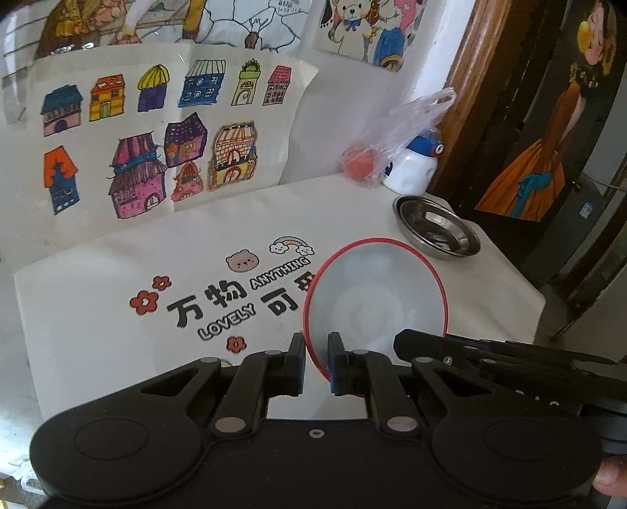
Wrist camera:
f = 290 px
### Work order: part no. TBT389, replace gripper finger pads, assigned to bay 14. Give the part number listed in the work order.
TBT389

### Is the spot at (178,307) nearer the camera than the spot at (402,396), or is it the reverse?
The spot at (402,396).

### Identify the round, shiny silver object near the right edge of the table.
It is a metal bowl.

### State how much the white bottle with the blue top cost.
The photo can't show its price.

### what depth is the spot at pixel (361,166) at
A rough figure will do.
536 millimeters.

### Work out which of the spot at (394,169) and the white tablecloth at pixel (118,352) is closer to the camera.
The white tablecloth at pixel (118,352).

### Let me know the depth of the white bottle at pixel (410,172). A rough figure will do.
544 millimeters.

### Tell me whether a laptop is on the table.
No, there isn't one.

